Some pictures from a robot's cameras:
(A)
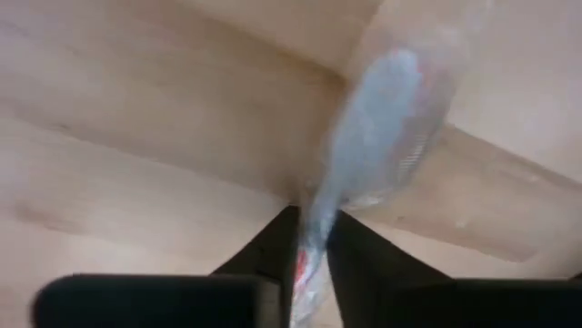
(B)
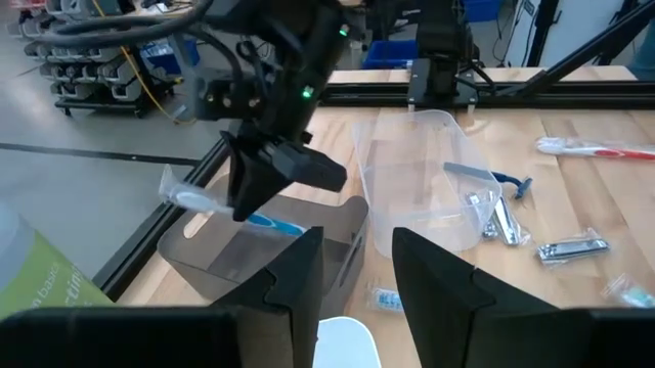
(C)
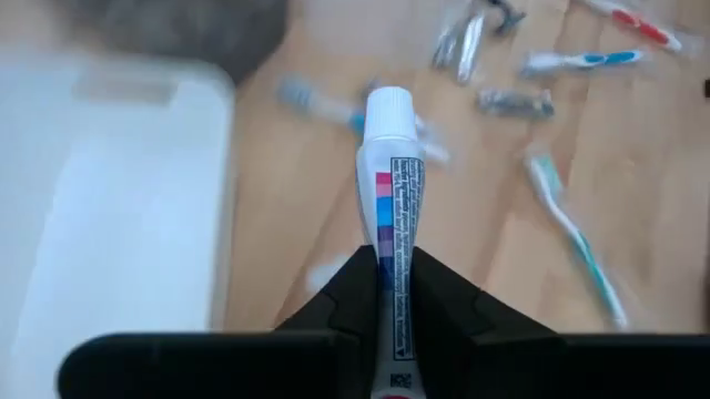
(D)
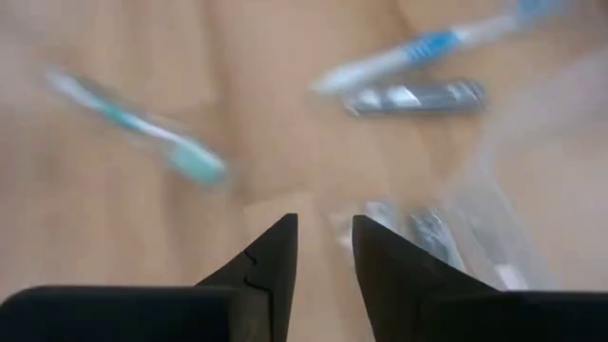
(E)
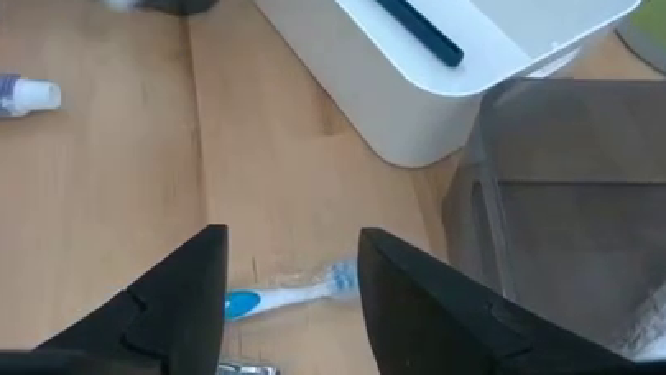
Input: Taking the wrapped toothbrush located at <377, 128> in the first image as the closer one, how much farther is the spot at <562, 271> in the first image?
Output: about 2.2 inches
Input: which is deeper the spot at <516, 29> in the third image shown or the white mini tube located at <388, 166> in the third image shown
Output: the spot at <516, 29> in the third image shown
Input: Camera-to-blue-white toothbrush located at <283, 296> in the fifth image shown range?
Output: about 10.3 inches
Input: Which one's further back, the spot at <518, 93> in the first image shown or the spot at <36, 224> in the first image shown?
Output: the spot at <36, 224> in the first image shown
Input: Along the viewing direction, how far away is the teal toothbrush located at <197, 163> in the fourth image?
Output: about 8.0 inches
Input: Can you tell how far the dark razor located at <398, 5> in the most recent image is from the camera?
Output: about 13.7 inches
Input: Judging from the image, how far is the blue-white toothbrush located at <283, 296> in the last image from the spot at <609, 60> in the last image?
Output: about 10.1 inches
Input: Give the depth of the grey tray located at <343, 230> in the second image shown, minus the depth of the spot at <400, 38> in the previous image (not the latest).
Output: 7.4 inches
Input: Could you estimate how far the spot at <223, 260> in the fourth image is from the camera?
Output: about 7.5 inches
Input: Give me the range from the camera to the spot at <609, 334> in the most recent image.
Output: about 10.7 inches
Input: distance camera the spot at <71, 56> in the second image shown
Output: about 98.1 inches
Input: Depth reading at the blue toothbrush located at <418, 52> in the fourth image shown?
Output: about 7.6 inches
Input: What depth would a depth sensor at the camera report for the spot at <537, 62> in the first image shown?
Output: about 2.9 inches
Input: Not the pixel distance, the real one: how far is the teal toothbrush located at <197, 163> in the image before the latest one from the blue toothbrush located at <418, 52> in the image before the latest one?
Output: about 6.3 inches
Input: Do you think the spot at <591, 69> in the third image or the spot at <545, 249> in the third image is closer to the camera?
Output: the spot at <545, 249> in the third image
